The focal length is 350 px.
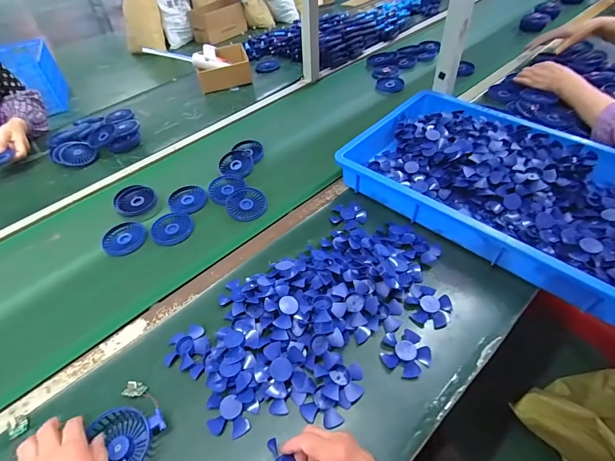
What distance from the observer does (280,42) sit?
1.360 metres

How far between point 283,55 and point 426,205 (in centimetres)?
97.6

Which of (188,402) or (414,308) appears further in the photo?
(414,308)

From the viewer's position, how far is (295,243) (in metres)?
0.694

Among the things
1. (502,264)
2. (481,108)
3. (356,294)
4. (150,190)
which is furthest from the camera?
(481,108)

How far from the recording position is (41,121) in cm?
104.4

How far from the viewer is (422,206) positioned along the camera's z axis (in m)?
0.679

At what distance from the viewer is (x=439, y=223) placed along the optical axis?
26.55 inches

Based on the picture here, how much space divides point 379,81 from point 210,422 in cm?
110.9

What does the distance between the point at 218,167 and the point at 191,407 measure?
1.822ft

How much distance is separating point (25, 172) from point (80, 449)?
2.796 ft

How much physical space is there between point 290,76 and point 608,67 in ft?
3.435

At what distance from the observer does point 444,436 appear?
574 millimetres

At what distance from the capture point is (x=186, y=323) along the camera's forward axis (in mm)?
574

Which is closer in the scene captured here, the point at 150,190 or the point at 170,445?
the point at 170,445

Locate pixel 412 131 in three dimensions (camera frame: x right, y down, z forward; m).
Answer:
(0.248, -0.234, 0.840)

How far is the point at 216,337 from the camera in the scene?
55.0cm

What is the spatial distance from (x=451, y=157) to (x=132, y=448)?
748 mm

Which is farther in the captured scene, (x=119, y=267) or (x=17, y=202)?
(x=17, y=202)

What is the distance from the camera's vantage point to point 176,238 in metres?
0.717

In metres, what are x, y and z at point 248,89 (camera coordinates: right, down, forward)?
(-0.206, -0.494, 1.217)

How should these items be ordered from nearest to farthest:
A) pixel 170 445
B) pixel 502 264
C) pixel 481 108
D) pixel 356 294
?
1. pixel 170 445
2. pixel 356 294
3. pixel 502 264
4. pixel 481 108

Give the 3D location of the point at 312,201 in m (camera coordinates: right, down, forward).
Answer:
(0.010, -0.065, 0.786)
